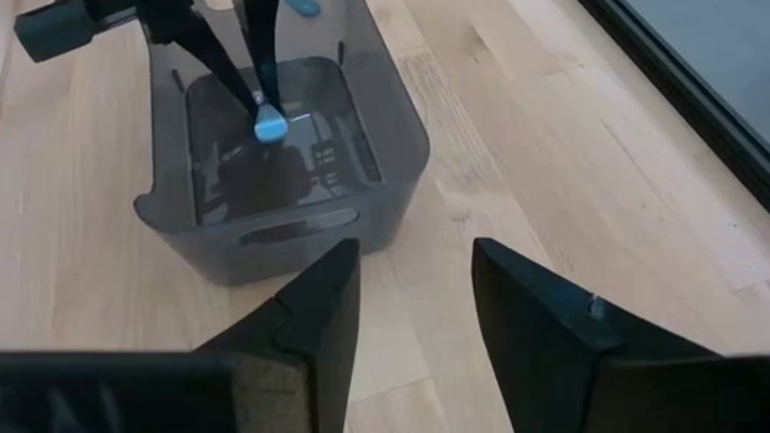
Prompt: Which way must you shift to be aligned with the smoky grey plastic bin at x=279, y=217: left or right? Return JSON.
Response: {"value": "left"}

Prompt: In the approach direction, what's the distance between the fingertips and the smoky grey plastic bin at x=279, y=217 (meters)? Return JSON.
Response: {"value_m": 0.092}

